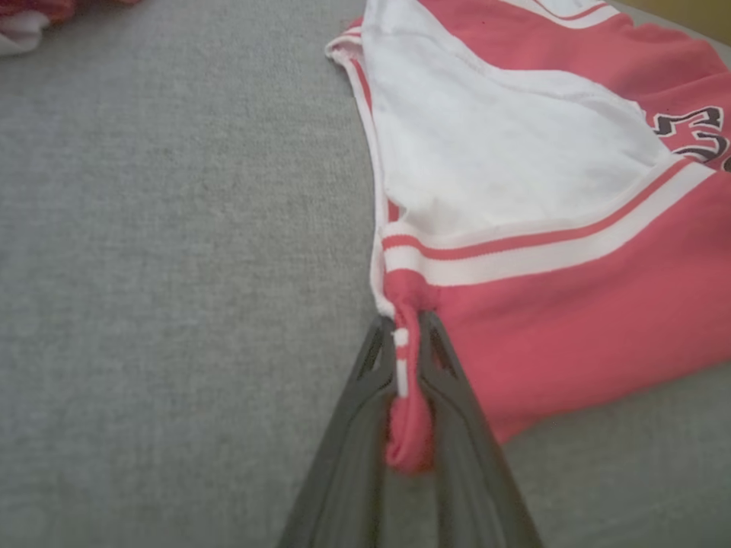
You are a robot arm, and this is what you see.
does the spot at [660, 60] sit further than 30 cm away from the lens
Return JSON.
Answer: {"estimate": false}
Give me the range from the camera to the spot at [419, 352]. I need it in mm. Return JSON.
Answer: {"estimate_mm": 89}
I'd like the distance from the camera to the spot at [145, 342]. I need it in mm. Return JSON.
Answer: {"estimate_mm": 98}
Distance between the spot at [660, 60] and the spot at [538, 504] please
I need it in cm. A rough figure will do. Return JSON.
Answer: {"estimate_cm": 24}
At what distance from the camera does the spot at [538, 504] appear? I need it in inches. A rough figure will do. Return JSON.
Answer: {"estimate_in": 4}
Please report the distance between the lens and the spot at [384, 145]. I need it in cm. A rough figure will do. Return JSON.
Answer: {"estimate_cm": 14}
